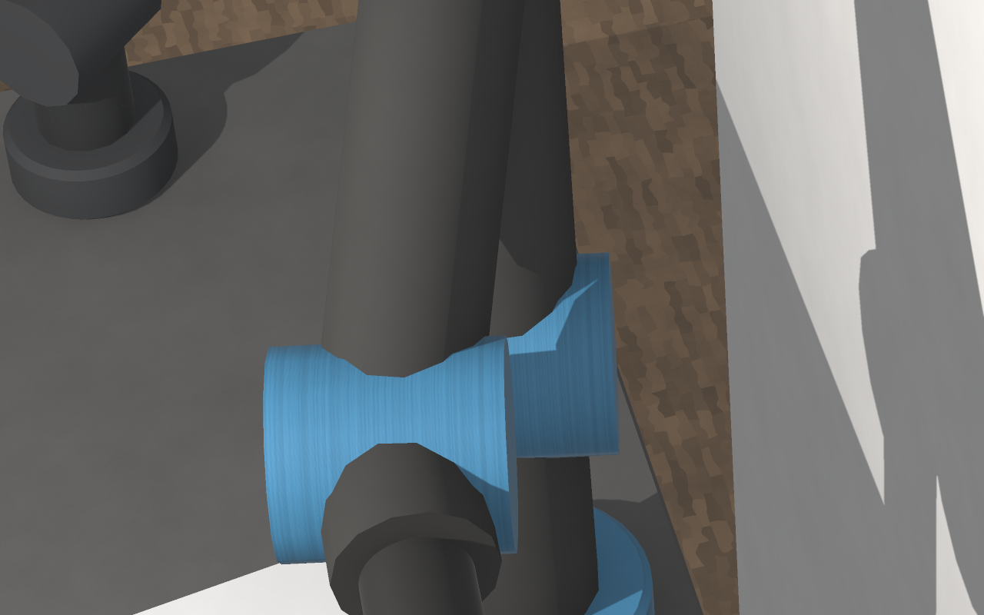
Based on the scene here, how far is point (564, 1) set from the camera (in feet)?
11.346

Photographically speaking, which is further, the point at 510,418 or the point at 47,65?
the point at 47,65

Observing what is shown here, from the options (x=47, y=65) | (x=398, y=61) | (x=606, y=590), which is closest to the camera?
(x=398, y=61)

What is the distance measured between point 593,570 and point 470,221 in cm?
29.8

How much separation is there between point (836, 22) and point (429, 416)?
45.4cm

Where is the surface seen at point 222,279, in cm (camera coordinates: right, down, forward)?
(-13.8, -1.4, 227.6)

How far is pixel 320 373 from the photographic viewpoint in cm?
179.0

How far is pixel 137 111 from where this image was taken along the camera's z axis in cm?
231.9

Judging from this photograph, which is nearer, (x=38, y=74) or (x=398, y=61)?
(x=398, y=61)

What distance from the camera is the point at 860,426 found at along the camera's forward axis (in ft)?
7.532

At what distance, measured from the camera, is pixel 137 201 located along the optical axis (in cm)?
231.2

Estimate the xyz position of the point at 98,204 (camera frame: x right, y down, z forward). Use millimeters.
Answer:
(-204, -54, 2302)

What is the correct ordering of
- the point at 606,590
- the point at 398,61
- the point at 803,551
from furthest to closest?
the point at 803,551 → the point at 606,590 → the point at 398,61

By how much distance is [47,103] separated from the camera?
7.426ft

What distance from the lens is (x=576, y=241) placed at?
10.719 ft

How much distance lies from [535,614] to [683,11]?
1.461 metres

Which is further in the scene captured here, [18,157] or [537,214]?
[18,157]

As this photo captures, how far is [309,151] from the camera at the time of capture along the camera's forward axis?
7.679 feet

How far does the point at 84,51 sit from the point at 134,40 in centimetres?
123.4

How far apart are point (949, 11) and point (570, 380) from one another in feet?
0.745

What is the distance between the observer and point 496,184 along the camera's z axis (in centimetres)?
181.1

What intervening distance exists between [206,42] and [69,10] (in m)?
1.227

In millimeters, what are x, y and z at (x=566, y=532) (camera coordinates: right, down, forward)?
(34, 102, 2005)
